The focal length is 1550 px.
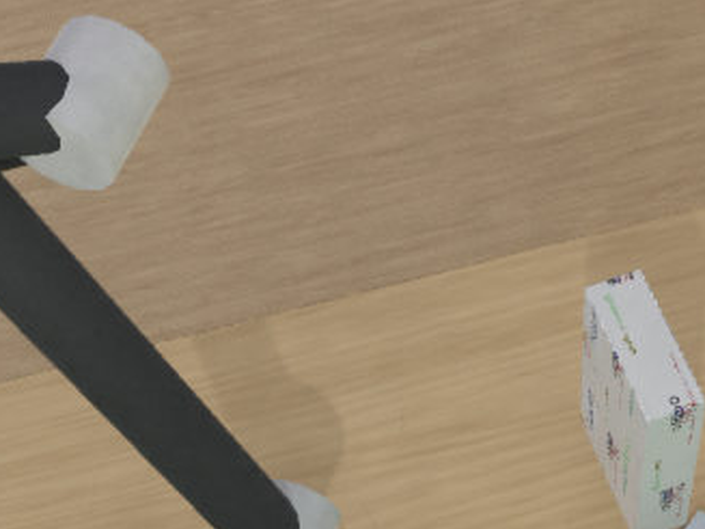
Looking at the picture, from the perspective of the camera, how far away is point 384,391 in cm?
109.2

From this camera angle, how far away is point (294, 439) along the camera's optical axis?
3.546ft

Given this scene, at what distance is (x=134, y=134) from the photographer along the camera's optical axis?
717 mm

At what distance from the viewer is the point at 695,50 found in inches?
95.75

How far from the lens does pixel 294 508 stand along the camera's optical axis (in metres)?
0.92

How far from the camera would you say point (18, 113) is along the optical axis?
2.226 ft

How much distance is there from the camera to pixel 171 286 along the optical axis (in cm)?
230.2

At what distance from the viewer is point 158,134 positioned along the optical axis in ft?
8.06

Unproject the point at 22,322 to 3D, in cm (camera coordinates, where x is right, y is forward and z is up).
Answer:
(-15.3, 73.6, -2.7)

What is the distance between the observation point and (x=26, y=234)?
70.7 cm
